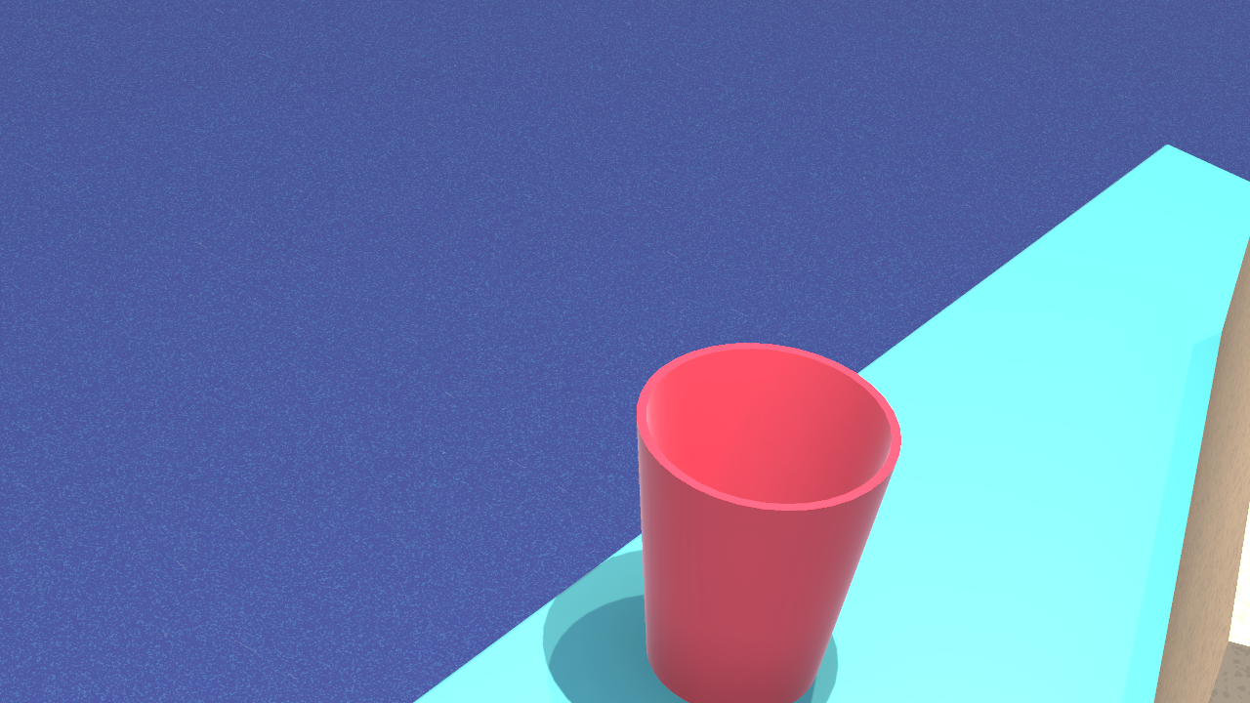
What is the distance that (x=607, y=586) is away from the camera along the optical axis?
82.3cm

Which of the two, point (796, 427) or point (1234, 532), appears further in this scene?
point (796, 427)

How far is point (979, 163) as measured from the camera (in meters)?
2.83

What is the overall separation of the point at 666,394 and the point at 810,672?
3.97 inches

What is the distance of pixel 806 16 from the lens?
3.07 metres

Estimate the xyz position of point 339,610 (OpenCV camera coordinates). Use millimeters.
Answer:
(-248, 225, 2144)

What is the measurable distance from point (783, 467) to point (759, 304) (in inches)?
69.96

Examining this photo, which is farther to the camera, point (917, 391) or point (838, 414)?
point (917, 391)

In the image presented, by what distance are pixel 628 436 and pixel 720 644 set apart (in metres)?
1.61

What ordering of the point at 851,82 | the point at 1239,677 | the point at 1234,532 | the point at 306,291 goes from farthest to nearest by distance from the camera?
the point at 851,82 → the point at 306,291 → the point at 1234,532 → the point at 1239,677

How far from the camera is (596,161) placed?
2.76 metres

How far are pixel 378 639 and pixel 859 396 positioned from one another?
140.3 centimetres

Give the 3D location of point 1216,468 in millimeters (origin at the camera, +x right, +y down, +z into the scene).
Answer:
(189, 37, 787)

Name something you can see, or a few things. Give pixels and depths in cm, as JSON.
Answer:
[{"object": "cup", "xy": [745, 559], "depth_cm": 72.9}]

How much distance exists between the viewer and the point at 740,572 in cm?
73.3

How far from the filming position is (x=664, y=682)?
0.79m

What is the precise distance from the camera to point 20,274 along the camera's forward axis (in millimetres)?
2492

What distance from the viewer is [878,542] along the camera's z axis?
2.798ft
